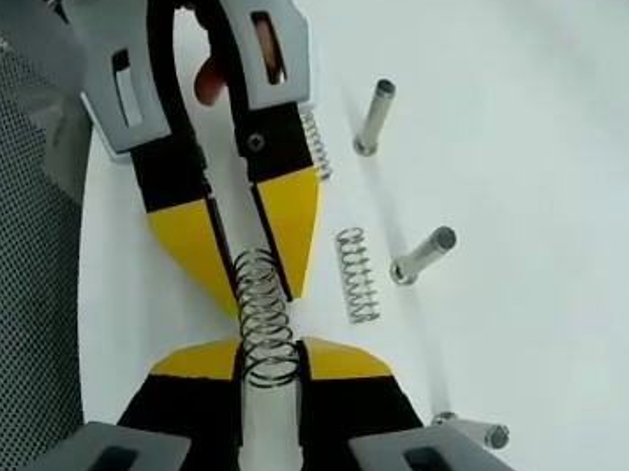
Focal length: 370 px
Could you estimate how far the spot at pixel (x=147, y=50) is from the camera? 10.2 cm.
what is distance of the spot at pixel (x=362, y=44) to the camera 28.3 cm.
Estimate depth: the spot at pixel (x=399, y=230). 22.6 cm.
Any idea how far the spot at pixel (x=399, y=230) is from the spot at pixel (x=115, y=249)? 17.1 cm.
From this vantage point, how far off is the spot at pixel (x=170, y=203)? 11.5 cm.
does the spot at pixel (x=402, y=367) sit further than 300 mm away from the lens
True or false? False.
